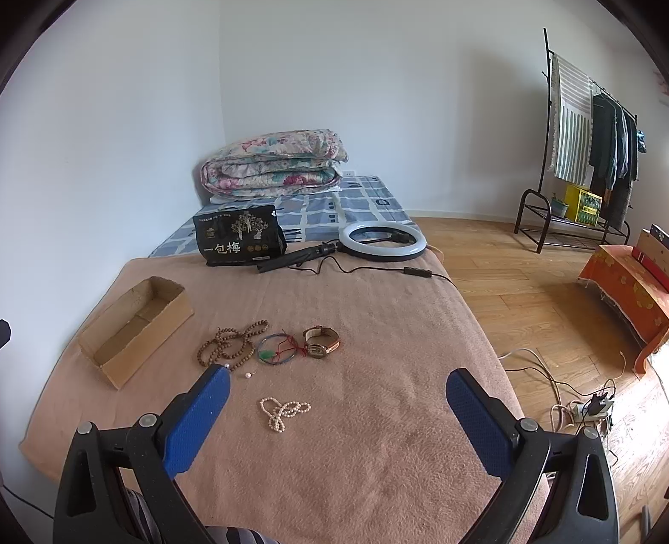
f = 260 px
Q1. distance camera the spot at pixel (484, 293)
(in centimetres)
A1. around 105.7cm

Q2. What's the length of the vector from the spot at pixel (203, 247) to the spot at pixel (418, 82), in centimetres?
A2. around 165.9cm

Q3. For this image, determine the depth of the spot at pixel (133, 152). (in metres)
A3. around 0.680m

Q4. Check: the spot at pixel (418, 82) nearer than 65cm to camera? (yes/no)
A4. no

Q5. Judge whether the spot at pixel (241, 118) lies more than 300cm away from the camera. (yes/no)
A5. no

